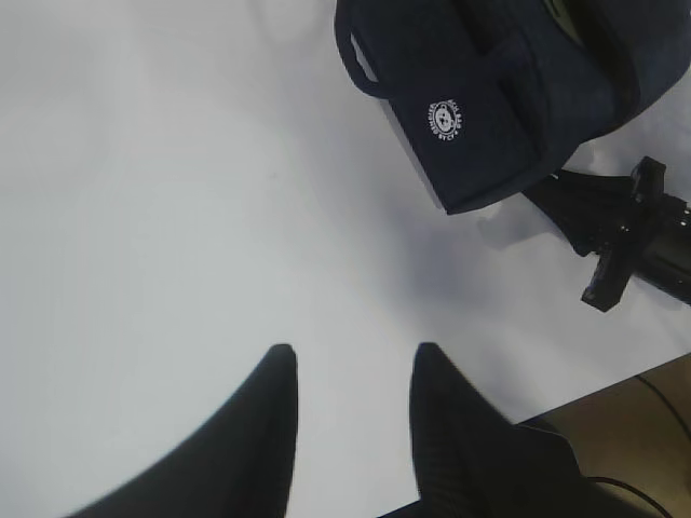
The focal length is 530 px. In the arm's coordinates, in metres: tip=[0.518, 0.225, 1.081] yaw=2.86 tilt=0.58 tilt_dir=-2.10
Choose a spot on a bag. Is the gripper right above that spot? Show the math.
Bag: pixel (509, 98)
Spot straight below the gripper: (285, 357)
Error right in the picture ≈ 0.135 m
Error up in the picture ≈ 0.174 m
Picture right, in the arm's axes = (cos(yaw), sin(yaw)) = (cos(2.86), sin(2.86)) = (-0.961, 0.278)
Picture up, in the arm's axes = (-sin(yaw), cos(yaw)) = (-0.278, -0.961)
Move = error right · picture right + error up · picture up = 0.135 · (-0.961, 0.278) + 0.174 · (-0.278, -0.961) = (-0.178, -0.130) m
Goal = tip + move = (0.518, 0.225) + (-0.178, -0.130) = (0.340, 0.095) m
Distance to move = √((-0.178)² + (-0.130)²) = 0.220 m
Lined up (within 0.02 m)? 0.220 ≥ 0.02, so no
